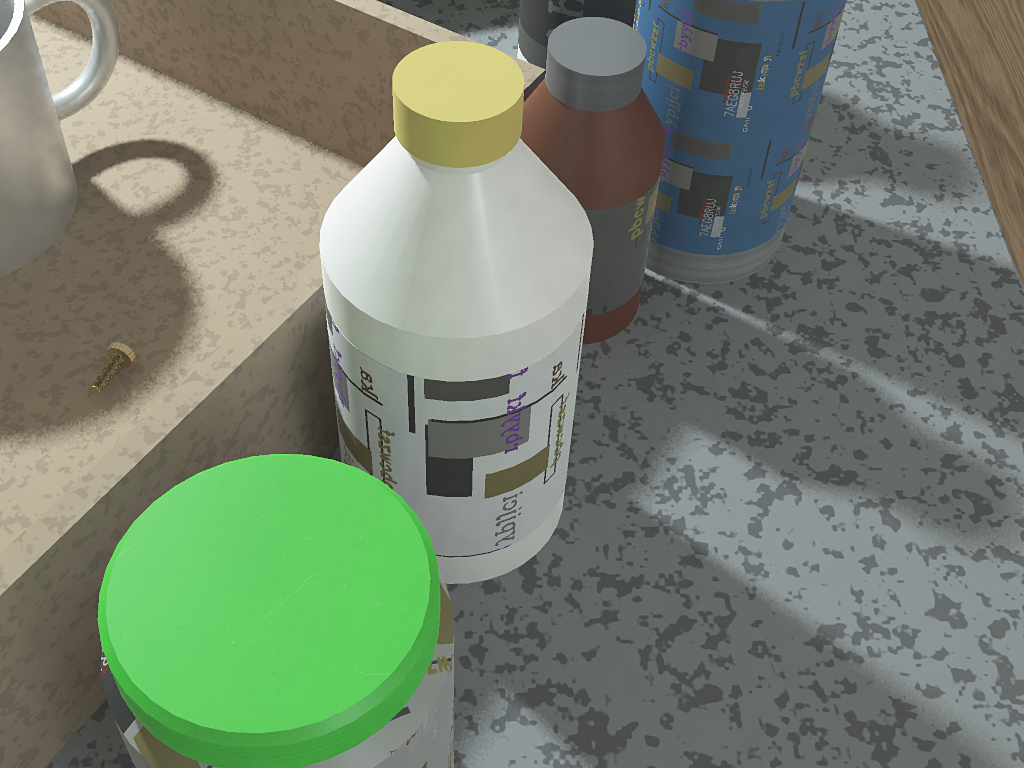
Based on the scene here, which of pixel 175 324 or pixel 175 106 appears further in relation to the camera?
pixel 175 106

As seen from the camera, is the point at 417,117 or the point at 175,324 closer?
the point at 417,117

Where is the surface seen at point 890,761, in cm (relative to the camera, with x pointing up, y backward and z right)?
(-10.5, -36.2, 10.6)

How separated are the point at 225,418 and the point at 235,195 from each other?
167 millimetres

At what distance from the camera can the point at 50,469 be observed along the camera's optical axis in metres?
0.41

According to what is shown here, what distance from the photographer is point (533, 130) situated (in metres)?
0.41

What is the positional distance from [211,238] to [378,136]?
0.07 m

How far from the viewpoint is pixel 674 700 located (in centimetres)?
37.2

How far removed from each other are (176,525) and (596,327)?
21.2 cm

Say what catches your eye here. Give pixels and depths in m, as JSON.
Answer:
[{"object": "jar", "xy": [279, 624], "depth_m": 0.259}, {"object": "bolt", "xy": [117, 360], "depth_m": 0.434}]

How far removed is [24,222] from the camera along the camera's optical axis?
459 millimetres

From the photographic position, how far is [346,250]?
0.32 meters

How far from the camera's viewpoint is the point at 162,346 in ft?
1.47

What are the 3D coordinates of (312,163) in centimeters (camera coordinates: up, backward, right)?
(8.7, -51.2, -7.9)

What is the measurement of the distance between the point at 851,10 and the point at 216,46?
29.0 centimetres

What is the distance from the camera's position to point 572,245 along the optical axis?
0.32m

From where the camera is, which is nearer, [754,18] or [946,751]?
[946,751]

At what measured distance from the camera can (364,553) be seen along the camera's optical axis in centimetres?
27.0
